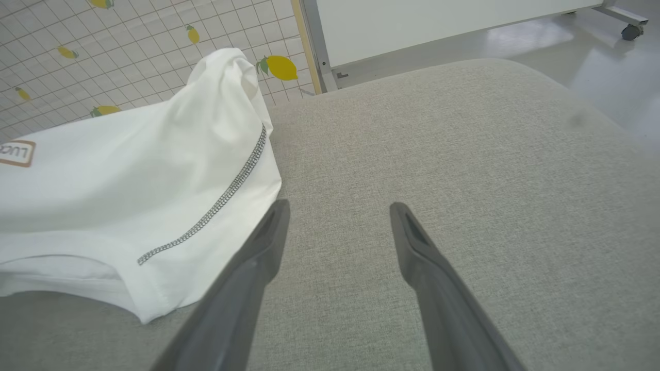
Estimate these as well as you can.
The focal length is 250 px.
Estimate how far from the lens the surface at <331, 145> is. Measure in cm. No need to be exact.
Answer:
I'd estimate 28cm.
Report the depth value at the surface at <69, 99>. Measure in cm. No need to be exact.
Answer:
The camera is 74cm from the surface at <69, 99>.
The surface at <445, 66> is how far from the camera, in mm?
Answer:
Roughly 363mm from the viewpoint.
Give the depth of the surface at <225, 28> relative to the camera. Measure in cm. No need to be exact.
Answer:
Looks like 66cm.
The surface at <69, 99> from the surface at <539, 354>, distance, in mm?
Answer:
Approximately 1155mm.
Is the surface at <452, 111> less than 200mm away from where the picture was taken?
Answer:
No
